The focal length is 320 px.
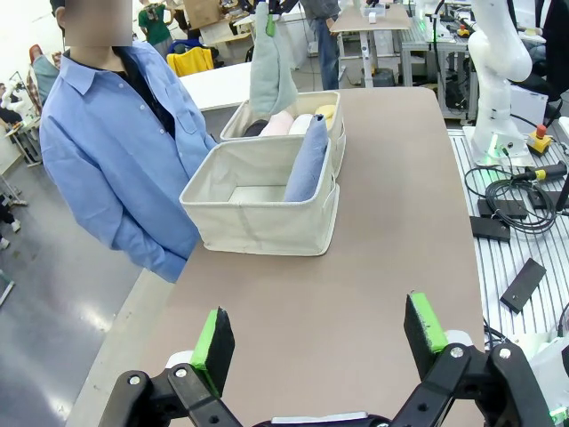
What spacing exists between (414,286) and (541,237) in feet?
1.573

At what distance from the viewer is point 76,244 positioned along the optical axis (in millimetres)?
2417

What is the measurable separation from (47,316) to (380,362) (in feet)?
8.033

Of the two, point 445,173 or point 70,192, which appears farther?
point 445,173

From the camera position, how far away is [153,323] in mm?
1690

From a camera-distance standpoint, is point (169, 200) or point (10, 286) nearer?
point (169, 200)

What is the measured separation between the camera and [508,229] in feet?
2.287

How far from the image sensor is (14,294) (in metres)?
2.133

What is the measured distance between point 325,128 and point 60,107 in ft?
1.822

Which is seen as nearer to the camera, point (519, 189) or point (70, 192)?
point (70, 192)

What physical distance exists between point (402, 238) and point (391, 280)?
101 millimetres

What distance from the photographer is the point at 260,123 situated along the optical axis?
36.08 inches

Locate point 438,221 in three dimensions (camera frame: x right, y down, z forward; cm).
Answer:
(32.3, 0.7, 61.8)

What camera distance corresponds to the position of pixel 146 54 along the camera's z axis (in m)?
0.672

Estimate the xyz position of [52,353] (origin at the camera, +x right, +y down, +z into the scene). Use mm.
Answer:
(-1555, 913, 1625)

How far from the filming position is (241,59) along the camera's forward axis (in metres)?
4.276

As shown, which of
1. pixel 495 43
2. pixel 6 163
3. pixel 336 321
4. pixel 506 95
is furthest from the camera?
pixel 6 163

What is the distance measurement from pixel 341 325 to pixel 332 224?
218 mm

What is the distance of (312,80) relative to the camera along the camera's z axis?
3.764 metres

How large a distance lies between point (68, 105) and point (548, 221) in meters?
1.190

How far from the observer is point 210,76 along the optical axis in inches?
68.62

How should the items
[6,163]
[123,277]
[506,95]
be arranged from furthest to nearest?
[6,163] > [123,277] > [506,95]

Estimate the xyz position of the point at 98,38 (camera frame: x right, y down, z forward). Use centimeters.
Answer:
(-37.4, -36.1, 50.2)
